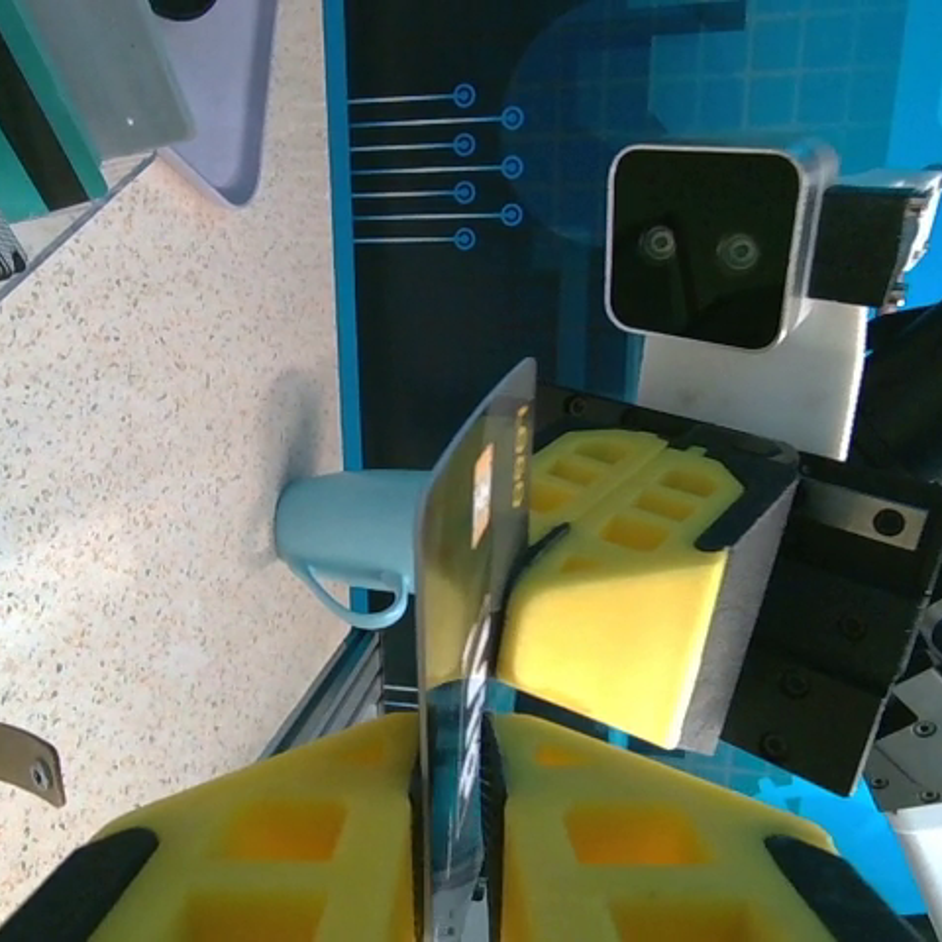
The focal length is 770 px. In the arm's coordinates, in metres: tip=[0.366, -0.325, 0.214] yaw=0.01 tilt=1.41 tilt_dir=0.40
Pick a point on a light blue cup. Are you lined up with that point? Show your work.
Light blue cup: at (336, 530)
Spot straight below the gripper: left of the picture
Gap right in the picture: about 0.380 m
Gap up in the picture: about -0.039 m
Picture right, in the arm's axes = (cos(yaw), sin(yaw)) = (cos(0.01), sin(0.01)) = (1.000, 0.010)
Picture up, in the arm's axes = (-sin(yaw), cos(yaw)) = (-0.010, 1.000)
Move = gap right * picture right + gap up * picture up = 0.380 * (1.000, 0.010) + (-0.039) * (-0.010, 1.000) = (0.380, -0.035) m
Goal = tip + move = (0.366, -0.325) + (0.380, -0.035) = (0.746, -0.360) m
Length of the move = sqrt(0.380^2 + (-0.035)^2) = 0.382 m
Lined up (within 0.02 m)? 0.382 >= 0.02, so no
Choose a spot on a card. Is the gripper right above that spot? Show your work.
Card: at (479, 501)
Spot straight below the gripper: left of the picture
Gap right in the picture: about 0.001 m
Gap up in the picture: about 0.030 m
Picture right, in the arm's axes = (cos(yaw), sin(yaw)) = (cos(0.01), sin(0.01)) = (1.000, 0.010)
Picture up, in the arm's axes = (-sin(yaw), cos(yaw)) = (-0.010, 1.000)
Move = gap right * picture right + gap up * picture up = 0.001 * (1.000, 0.010) + 0.030 * (-0.010, 1.000) = (0.001, 0.030) m
Goal = tip + move = (0.366, -0.325) + (0.001, 0.030) = (0.367, -0.295) m
Length of the move = sqrt(0.001^2 + 0.030^2) = 0.030 m
Lined up (within 0.02 m)? 0.030 >= 0.02, so no
